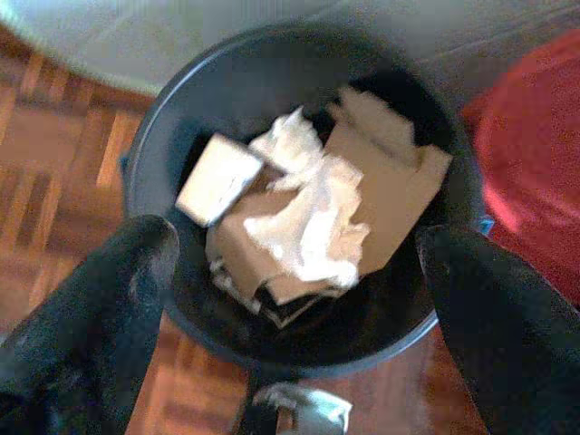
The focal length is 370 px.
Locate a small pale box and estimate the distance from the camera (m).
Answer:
(217, 179), 0.357 m

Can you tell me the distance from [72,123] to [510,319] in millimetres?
654

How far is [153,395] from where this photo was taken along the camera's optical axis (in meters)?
0.528

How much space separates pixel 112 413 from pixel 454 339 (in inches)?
2.91

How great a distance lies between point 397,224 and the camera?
33.9 cm

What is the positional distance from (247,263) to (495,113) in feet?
0.772

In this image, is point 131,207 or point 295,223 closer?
point 131,207

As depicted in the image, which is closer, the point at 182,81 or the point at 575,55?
the point at 575,55

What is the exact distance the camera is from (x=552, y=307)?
61mm

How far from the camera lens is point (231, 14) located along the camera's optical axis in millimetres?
357

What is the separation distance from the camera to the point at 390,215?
345 mm

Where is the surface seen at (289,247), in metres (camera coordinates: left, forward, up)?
(0.000, 0.342, -0.031)

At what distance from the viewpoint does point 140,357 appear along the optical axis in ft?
0.258

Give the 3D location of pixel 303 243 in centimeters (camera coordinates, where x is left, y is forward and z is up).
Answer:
(-1.3, 33.3, -2.6)

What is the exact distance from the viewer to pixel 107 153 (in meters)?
0.567

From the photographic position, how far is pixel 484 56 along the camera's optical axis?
1.108 ft

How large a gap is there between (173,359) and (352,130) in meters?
0.409

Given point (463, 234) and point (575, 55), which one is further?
point (575, 55)

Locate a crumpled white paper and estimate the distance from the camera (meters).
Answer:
(313, 213), 0.357 meters
